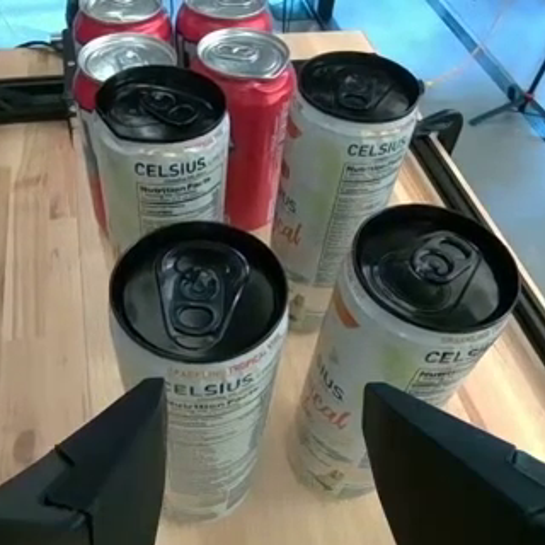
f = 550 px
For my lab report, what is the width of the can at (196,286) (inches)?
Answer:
1.9
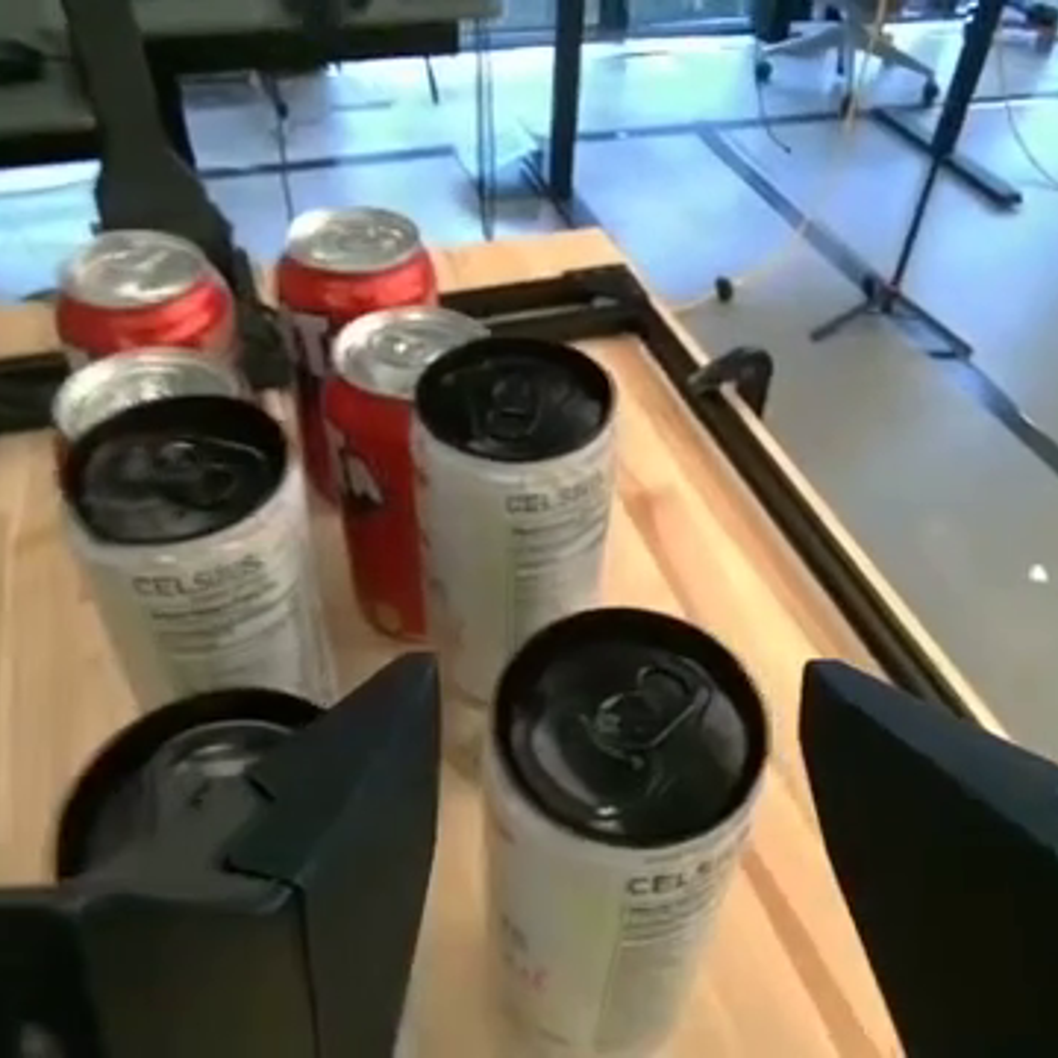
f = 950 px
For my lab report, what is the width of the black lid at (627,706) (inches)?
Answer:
2.1
